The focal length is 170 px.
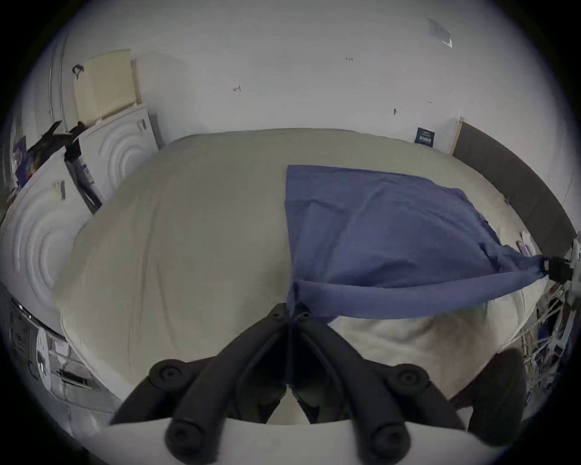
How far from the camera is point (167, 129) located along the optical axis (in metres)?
0.870

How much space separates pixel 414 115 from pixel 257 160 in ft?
3.705

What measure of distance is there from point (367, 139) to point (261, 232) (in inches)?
32.86

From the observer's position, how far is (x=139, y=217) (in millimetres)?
335

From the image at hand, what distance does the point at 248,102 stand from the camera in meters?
0.814

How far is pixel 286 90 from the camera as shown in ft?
2.521

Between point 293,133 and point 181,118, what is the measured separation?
788 mm

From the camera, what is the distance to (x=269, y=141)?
0.677 metres

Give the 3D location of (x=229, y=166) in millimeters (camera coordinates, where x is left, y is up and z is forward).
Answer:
(188, 204, 487)

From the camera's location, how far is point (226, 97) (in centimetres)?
77.7

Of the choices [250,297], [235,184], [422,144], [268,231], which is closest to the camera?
[250,297]

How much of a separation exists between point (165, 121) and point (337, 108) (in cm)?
115.3

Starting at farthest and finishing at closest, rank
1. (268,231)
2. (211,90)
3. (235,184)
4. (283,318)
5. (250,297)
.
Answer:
(211,90) > (235,184) > (268,231) > (250,297) > (283,318)

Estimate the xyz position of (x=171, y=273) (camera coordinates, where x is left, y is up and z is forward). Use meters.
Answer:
(0.199, -0.068, 0.238)

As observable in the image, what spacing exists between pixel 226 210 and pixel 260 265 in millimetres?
157

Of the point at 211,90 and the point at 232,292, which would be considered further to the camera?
the point at 211,90

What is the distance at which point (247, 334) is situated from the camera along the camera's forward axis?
73 millimetres

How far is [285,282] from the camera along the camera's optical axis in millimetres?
234

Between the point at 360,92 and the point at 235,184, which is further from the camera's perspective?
the point at 360,92

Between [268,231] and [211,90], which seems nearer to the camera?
[268,231]

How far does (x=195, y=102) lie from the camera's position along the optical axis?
0.773 meters

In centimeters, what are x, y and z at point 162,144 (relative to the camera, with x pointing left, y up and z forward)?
(96.3, 66.4, 94.4)

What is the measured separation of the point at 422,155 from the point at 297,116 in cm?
74.3
